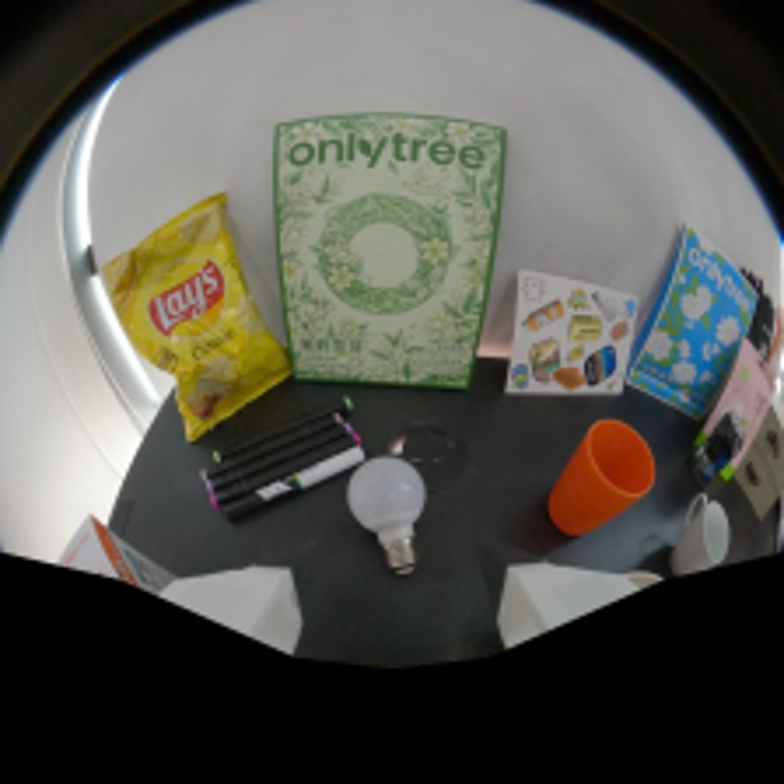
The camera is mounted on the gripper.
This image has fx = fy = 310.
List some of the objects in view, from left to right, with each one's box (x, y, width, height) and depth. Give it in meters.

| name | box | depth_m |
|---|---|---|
| yellow chip bag | [102, 192, 188, 249] | 0.233 |
| black marker pen | [206, 434, 151, 74] | 0.243 |
| black marker pen | [206, 413, 140, 70] | 0.295 |
| black marker pen | [214, 399, 140, 63] | 0.316 |
| black marker pen | [220, 444, 144, 78] | 0.259 |
| green floral box | [276, 112, 232, 276] | 0.242 |
| white light bulb | [346, 455, 81, 119] | 0.195 |
| orange plastic cup | [550, 420, 104, 116] | 0.221 |

